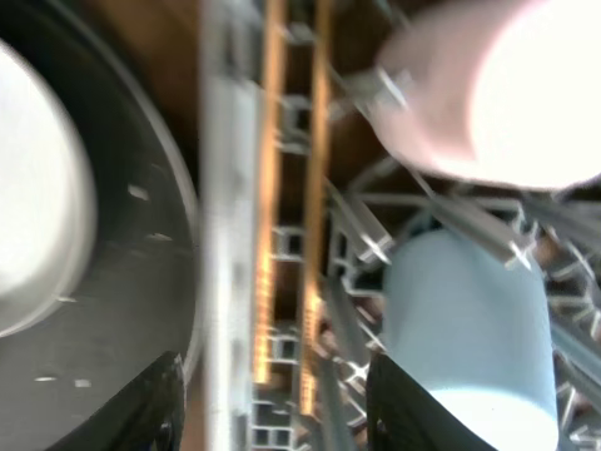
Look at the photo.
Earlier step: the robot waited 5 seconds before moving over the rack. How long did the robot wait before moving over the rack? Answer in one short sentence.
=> The robot waited 5 seconds.
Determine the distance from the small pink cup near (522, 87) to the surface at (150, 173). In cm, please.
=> 17.8
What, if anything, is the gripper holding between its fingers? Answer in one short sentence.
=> The gripper does not appear to be holding anything.
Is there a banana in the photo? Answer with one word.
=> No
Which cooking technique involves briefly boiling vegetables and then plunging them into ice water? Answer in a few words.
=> Blanching
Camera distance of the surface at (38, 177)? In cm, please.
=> 21.5
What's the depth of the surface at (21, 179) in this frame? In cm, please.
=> 21.5
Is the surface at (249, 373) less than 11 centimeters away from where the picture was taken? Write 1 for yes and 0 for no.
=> 0
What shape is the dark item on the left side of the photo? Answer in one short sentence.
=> It is round, like a plate or shallow dish.
